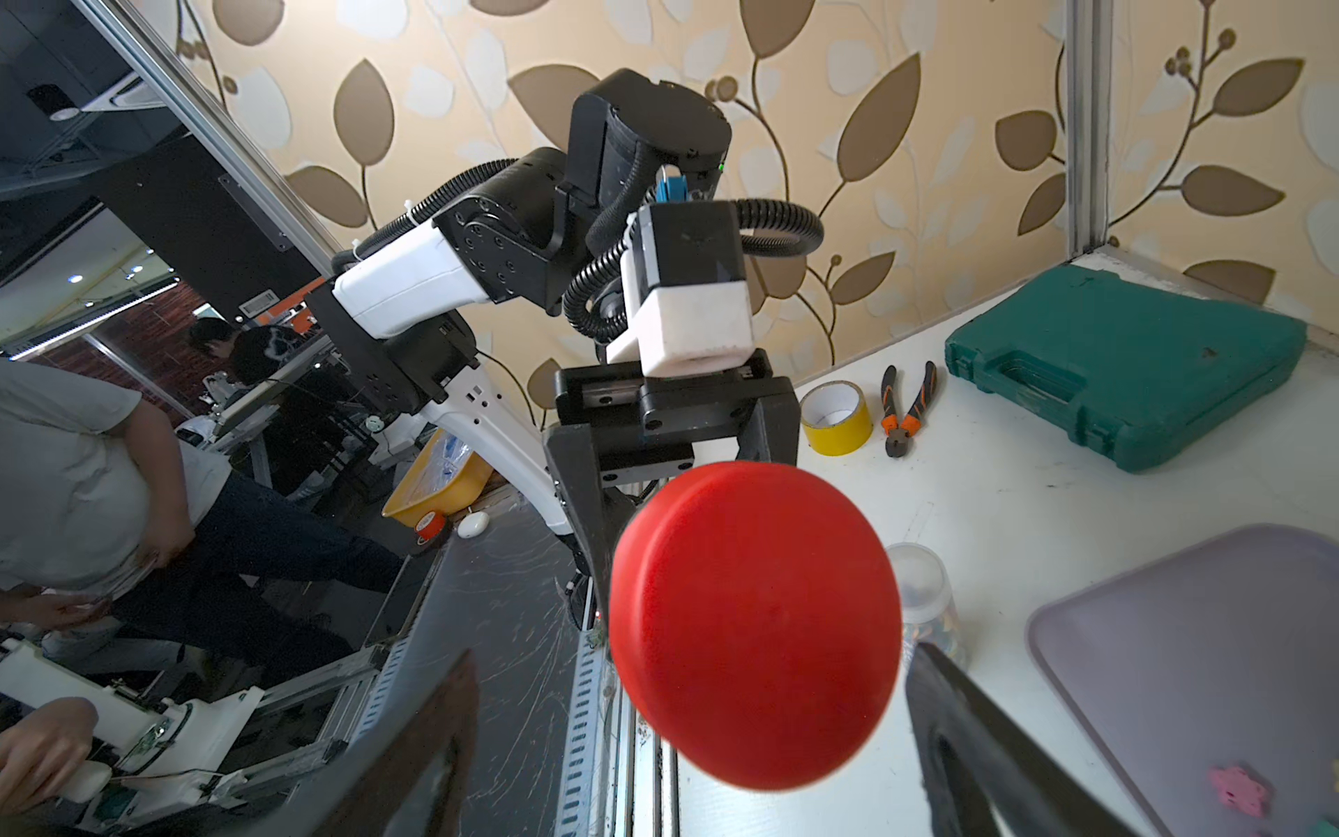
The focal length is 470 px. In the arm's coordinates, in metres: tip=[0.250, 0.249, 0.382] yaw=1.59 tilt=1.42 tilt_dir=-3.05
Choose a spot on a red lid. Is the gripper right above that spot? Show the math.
Red lid: at (755, 612)
Where the gripper would land: (683, 676)
Gap right in the image ≈ 0.018 m
Gap up in the image ≈ 0.006 m
Image right, in the arm's axes = (cos(yaw), sin(yaw)) = (cos(1.59), sin(1.59)) = (-0.019, 1.000)
Image up, in the arm's axes = (-sin(yaw), cos(yaw)) = (-1.000, -0.019)
Move = gap right * image right + gap up * image up = 0.018 * (-0.019, 1.000) + 0.006 * (-1.000, -0.019) = (-0.006, 0.018) m
New position = tip + move = (0.250, 0.249) + (-0.006, 0.018) = (0.244, 0.267) m
Distance to move = sqrt((-0.006)^2 + 0.018^2) = 0.019 m
Lined up (within 0.02 m)? 0.019 < 0.02, so yes
